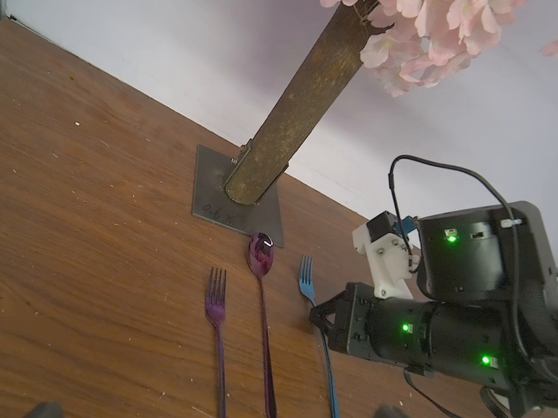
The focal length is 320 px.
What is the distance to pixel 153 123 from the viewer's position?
1.663ft

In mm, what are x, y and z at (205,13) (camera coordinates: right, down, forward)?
(-114, -272, 481)

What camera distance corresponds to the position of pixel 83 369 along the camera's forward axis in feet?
0.785

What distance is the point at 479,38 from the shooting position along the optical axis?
0.957 ft

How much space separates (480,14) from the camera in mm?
274

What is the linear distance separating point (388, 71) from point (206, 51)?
12.35 inches

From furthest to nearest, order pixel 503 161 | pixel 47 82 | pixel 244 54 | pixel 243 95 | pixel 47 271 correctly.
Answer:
pixel 503 161
pixel 243 95
pixel 244 54
pixel 47 82
pixel 47 271

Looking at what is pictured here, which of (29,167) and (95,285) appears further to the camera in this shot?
(29,167)

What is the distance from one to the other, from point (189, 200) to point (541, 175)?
0.656 metres

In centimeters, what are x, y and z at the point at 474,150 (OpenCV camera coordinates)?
(33.6, -9.4, 66.2)

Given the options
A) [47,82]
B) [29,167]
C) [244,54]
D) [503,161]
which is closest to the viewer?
[29,167]

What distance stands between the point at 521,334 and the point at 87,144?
47.2cm

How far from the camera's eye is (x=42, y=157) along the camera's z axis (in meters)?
0.341

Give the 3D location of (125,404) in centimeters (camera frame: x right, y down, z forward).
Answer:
(-13.2, 15.8, 24.4)

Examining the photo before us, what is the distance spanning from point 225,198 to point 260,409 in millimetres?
268

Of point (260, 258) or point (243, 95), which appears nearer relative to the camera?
point (260, 258)

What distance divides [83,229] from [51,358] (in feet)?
0.437

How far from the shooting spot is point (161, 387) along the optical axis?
27.2 cm

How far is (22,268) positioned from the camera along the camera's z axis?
0.837ft

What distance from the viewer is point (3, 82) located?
374mm

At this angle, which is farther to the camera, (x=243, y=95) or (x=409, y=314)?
(x=243, y=95)

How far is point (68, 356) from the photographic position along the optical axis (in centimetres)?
23.8

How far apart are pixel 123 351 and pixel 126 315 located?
0.034 meters
